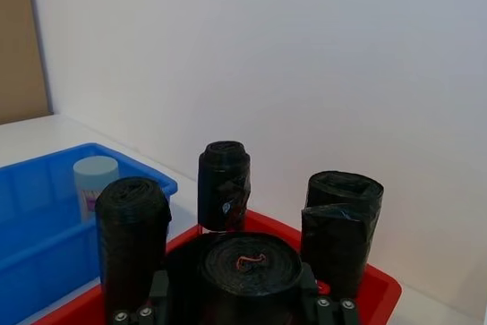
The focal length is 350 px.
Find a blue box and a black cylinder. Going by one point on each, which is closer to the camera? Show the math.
Blue box: at (5, 249), depth ≈ 39.3 cm
Black cylinder: at (224, 189), depth ≈ 26.6 cm
Depths: 26.6 < 39.3
Closer to the camera: black cylinder
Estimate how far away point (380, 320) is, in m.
0.25
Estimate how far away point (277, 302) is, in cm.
14.8
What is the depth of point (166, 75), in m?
0.53
